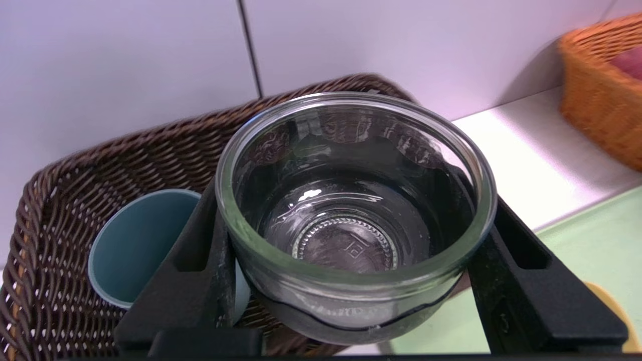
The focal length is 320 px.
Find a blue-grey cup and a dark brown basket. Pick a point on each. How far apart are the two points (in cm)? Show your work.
Blue-grey cup: at (139, 233), depth ~ 19.8 cm
Dark brown basket: at (58, 320), depth ~ 19.1 cm
Difference across the image ~ 6.7 cm
Depth difference = 19.8 - 19.1 = 0.7 cm
Distance = sqrt(difference across the image**2 + depth difference**2) = sqrt(6.7**2 + 0.7**2) = 6.7 cm
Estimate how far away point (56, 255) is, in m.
0.211
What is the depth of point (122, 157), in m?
0.249
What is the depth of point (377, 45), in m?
0.281
